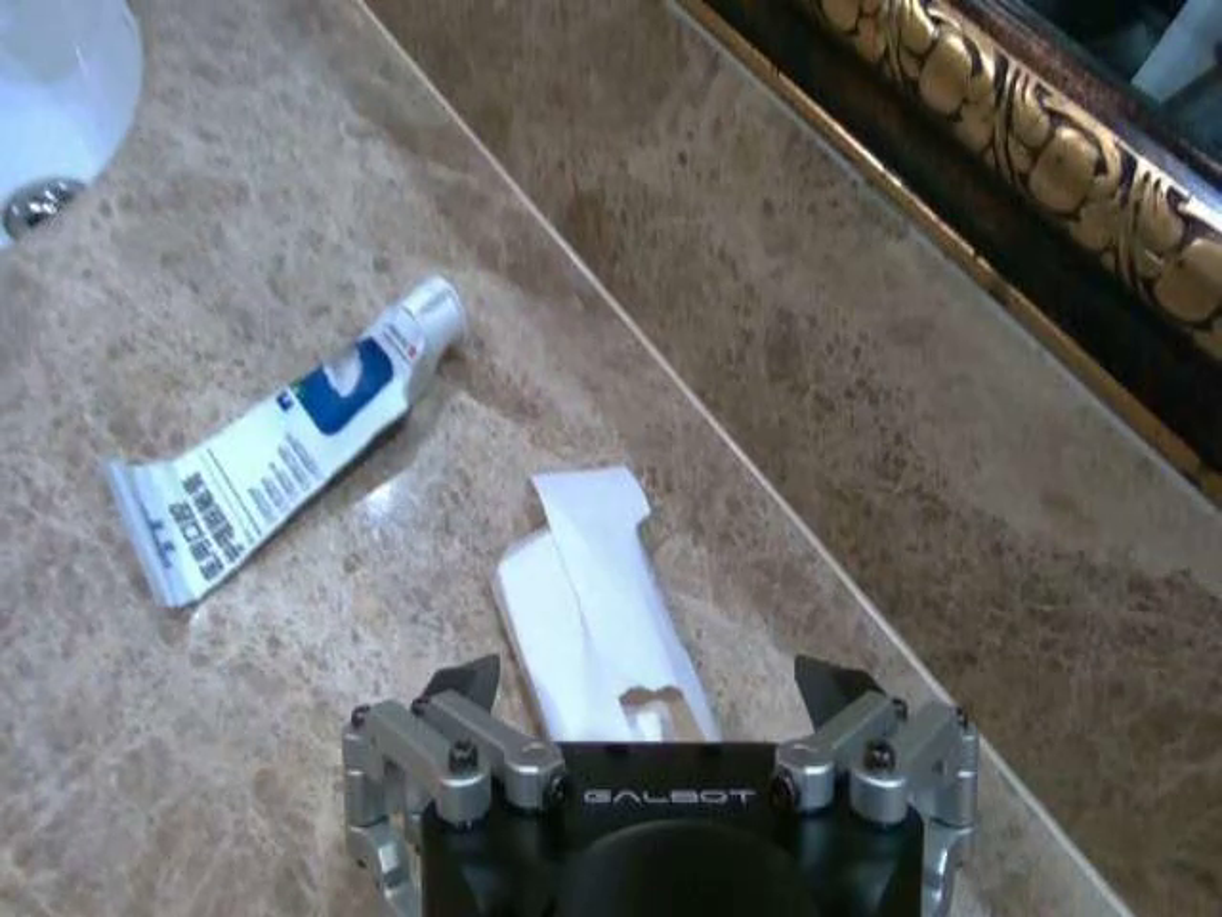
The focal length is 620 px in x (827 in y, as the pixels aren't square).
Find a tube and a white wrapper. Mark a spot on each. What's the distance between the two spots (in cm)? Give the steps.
Tube: at (287, 444), depth ≈ 26.4 cm
White wrapper: at (596, 608), depth ≈ 23.9 cm
Gap across the image ≈ 14.1 cm
Depth gap = 26.4 − 23.9 = 2.5 cm
Distance = √(gap across the image² + depth gap²) = √(14.1² + 2.5²) = 14.3 cm
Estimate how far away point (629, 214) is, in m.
0.319
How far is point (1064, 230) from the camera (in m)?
0.180
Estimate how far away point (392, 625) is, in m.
0.246
